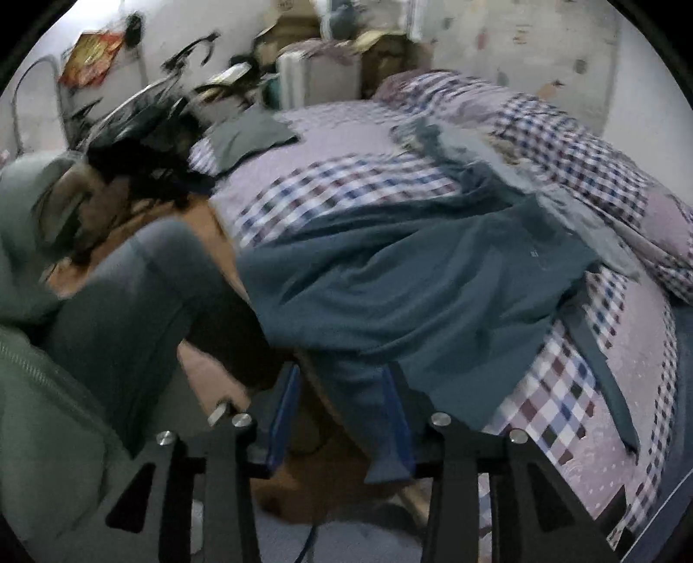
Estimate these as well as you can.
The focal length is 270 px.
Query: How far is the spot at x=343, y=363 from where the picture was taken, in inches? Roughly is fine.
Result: Around 13 in
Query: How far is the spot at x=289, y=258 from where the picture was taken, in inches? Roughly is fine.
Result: Around 15 in
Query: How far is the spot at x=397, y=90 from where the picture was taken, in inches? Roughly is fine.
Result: Around 36 in
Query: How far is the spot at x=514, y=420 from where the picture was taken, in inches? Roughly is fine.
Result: Around 10 in
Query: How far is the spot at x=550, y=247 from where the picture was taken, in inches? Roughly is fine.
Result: Around 17 in
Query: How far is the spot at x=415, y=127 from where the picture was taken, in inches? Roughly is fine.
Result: Around 25 in
